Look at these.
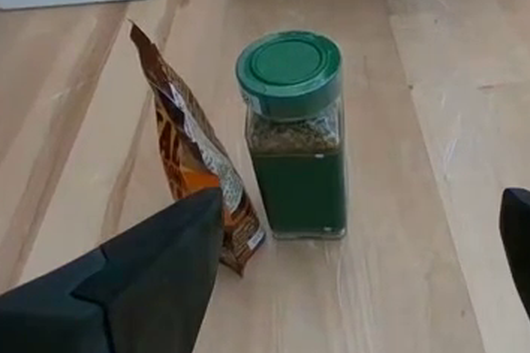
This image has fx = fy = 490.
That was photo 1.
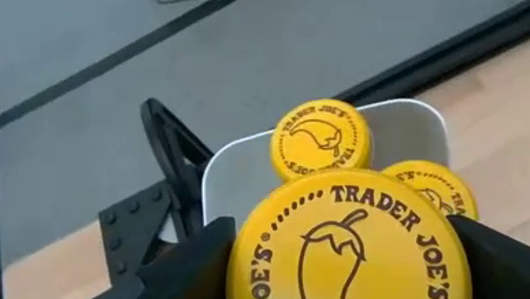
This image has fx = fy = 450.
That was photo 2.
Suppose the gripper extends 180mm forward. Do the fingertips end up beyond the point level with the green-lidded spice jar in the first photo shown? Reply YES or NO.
YES
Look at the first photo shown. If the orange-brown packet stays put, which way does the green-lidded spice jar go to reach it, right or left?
left
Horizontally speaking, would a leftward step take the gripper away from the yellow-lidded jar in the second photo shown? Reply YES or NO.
YES
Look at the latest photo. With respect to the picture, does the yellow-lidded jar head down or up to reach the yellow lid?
down
